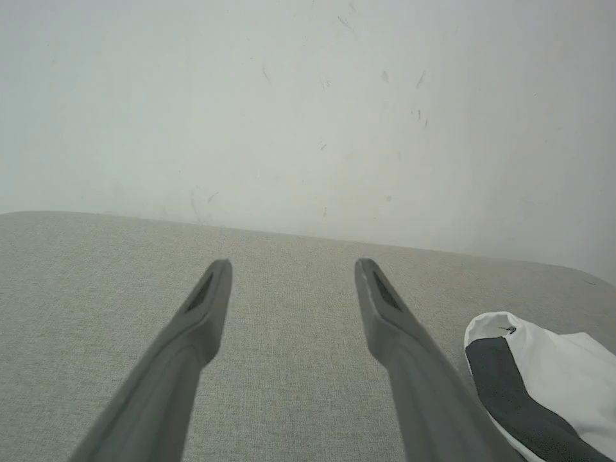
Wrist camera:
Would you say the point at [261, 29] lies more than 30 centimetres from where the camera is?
yep
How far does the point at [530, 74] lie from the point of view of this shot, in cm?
54.3
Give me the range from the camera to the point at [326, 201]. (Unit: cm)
63.9
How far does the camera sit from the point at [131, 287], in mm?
320
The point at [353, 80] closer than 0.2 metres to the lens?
nope
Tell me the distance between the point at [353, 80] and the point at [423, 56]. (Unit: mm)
122
